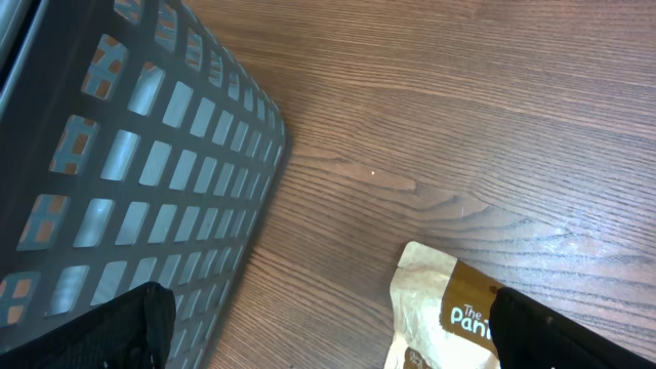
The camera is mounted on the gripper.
Query: In gripper-forward terms, how far away is the dark grey slotted plastic basket at (147, 145) from the tips? Tell me briefly.
Result: Around 9.6 centimeters forward.
Query: how much up/down does the arm need to go, in the gripper's own frame, to face the dark grey slotted plastic basket at (147, 145) straight on
Answer in a sentence.
Result: The dark grey slotted plastic basket at (147, 145) is 1.4 centimeters up.
Query: L/R offset to the dark grey slotted plastic basket at (147, 145) from the tips? Tell me briefly.
Result: My estimate is 9.6 centimeters to the left.
